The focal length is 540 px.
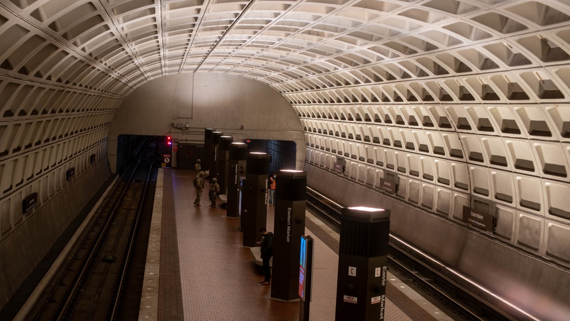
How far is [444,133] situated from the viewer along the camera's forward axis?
1794 cm

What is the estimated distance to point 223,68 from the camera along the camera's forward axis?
1326 inches

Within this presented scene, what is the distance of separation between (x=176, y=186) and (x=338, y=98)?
32.5ft

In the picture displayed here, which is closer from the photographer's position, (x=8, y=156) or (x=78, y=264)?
(x=8, y=156)

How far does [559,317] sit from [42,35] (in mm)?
12826

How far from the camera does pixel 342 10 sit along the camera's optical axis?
13.1 m

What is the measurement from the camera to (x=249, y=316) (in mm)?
11172

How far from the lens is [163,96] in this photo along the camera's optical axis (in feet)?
122

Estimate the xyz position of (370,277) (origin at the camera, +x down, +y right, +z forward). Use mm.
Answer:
(1831, 1341, 8383)

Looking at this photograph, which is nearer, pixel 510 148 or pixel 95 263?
pixel 510 148

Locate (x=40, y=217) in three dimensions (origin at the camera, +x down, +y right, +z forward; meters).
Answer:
(1.87, -7.99, 17.50)

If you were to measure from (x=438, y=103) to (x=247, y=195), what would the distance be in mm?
6712

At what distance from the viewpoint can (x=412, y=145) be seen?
70.4 ft

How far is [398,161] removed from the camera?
23.1 meters

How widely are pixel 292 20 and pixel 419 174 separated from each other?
8539mm

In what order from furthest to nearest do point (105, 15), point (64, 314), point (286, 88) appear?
point (286, 88)
point (64, 314)
point (105, 15)

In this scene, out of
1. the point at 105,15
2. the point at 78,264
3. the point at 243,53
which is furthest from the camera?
the point at 243,53

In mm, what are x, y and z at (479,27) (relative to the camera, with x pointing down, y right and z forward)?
(-2696, 3932, 10867)

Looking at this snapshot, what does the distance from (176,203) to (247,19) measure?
444 inches

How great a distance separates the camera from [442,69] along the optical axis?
15438 mm

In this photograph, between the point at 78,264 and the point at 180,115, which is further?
the point at 180,115

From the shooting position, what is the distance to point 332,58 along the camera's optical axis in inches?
802

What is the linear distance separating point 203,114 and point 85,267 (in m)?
21.1
